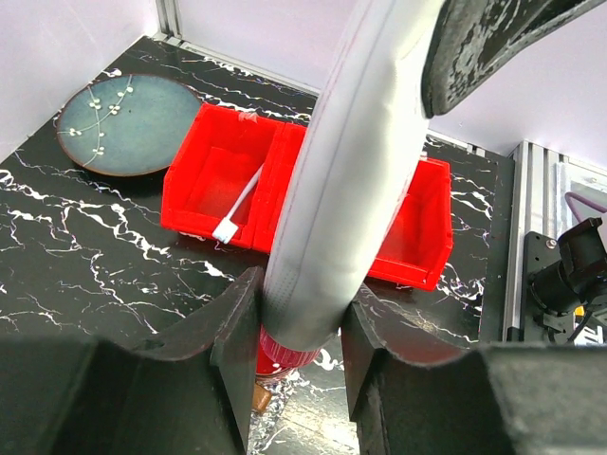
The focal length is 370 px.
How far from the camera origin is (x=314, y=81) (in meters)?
0.747

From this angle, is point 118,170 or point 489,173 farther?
point 489,173

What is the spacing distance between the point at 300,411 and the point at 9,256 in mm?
403

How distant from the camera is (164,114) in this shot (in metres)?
0.593

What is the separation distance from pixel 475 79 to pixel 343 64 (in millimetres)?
29

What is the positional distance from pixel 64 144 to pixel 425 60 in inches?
22.95

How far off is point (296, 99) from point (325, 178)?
2.044ft

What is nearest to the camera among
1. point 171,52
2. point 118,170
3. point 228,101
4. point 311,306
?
point 311,306

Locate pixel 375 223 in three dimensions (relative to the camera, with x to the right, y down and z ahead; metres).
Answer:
(0.018, -0.002, 0.094)

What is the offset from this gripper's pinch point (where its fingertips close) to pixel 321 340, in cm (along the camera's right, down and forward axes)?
(0.8, 1.8, -2.5)

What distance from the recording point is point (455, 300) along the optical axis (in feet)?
1.669

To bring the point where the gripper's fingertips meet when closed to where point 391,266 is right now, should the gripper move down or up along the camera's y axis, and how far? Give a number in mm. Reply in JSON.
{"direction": "down", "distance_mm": 26}

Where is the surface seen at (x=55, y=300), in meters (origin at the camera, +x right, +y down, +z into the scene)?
(-0.297, 0.082, 0.436)

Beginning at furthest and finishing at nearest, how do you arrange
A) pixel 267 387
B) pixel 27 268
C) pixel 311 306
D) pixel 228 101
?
pixel 228 101 → pixel 27 268 → pixel 267 387 → pixel 311 306

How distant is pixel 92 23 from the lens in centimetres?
58.4

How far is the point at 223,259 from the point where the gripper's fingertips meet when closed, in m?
0.360

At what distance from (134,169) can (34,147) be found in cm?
16.0

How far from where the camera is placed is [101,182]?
526mm

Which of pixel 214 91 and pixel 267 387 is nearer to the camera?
pixel 267 387

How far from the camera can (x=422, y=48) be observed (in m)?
0.072

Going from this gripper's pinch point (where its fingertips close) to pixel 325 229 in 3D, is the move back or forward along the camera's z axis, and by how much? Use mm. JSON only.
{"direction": "back", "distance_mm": 54}

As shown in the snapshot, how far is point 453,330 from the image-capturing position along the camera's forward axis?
1.597ft

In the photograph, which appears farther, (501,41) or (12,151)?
(12,151)

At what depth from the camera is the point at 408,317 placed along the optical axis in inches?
19.18

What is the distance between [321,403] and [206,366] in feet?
1.305

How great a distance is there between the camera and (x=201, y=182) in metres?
0.547

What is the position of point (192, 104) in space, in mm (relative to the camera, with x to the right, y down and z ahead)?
(-182, -204, 595)
